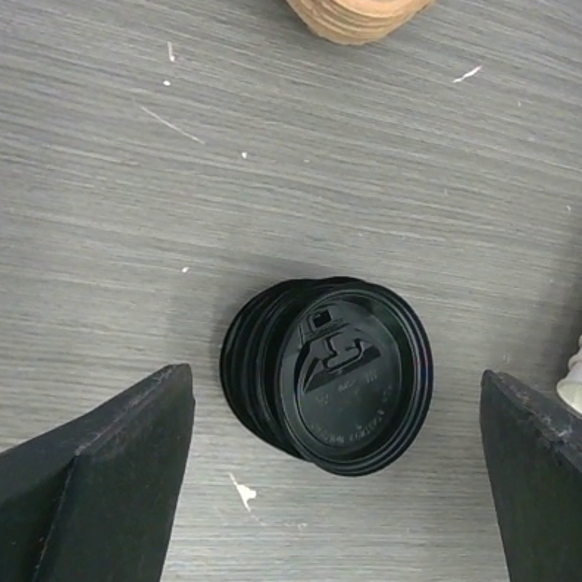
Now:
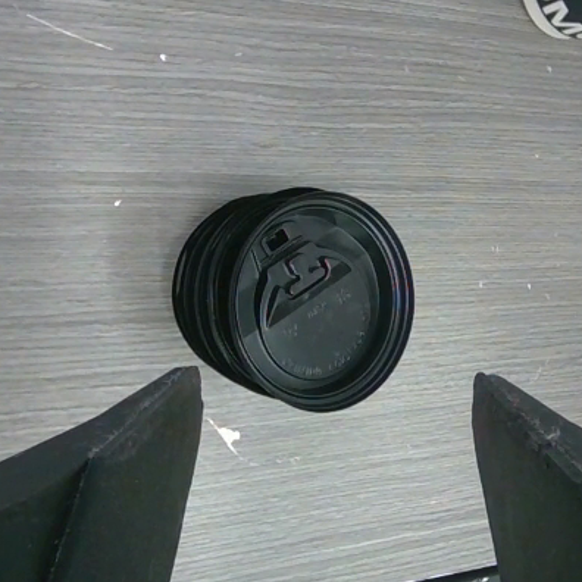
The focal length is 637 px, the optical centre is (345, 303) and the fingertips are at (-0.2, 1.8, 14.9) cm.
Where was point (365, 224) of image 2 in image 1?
[397, 316]
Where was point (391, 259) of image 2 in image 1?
[416, 349]
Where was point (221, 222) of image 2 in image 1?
[275, 297]
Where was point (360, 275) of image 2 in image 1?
[388, 360]
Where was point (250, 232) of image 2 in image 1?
[302, 308]
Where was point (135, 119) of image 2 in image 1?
[213, 202]
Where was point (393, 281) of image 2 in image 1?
[415, 368]
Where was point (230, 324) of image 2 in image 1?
[273, 384]
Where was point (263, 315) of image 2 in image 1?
[301, 383]
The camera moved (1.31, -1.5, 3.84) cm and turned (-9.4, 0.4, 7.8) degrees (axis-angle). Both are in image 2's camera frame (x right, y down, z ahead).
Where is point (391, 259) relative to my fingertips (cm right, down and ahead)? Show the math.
Match in image 1: (416, 349)
Lens distortion: small
With the camera's turn undone = (416, 349) rotated by (9.4, -0.4, -7.8) degrees = (410, 235)
Disparity in y = 235 - 259 = -24 px
Pixels from centre = 235 - 303 = -68 px
Depth = (focal length × move down - pixels from centre × move ahead) / disparity = (637 × (-1.5) - (-68) × 3.84) / (-24) = (-955.5 - (-261.12)) / (-24) = -694.38 / (-24) = 28.9 cm
Right of the camera = (x - centre x) × depth / focal length = (391 - 345) × 28.9 / 637 = 2.1 cm
Down from the camera = (y - centre y) × depth / focal length = (259 - 303) × 28.9 / 637 = -2.0 cm
From the fingertips = (right, down, depth) - fingertips = (2.1, -2.0, 28.9) - (-0.2, 1.8, 14.9) = (2.3, -3.8, 14.0) cm
Between the fingers? no
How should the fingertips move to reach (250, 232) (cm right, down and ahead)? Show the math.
Match in image 1: (302, 308)
Lens distortion: small
With the camera's turn undone = (302, 308) rotated by (9.4, -0.4, -7.8) degrees = (291, 209)
Disparity in x = 291 - 250 = 41 px
Pixels from centre = 291 - 345 = -54 px
Depth = (focal length × move right - pixels from centre × move ahead) / disparity = (637 × 1.31 - (-54) × 3.84) / 41 = (834.47 - (-207.36)) / 41 = 1041.83 / 41 = 25.4 cm
Right of the camera = (x - centre x) × depth / focal length = (250 - 345) × 25.4 / 637 = -3.8 cm
Down from the camera = (y - centre y) × depth / focal length = (232 - 303) × 25.4 / 637 = -2.8 cm
From the fingertips = (right, down, depth) - fingertips = (-3.8, -2.8, 25.4) - (-0.2, 1.8, 14.9) = (-3.6, -4.6, 10.5) cm
Between the fingers? no
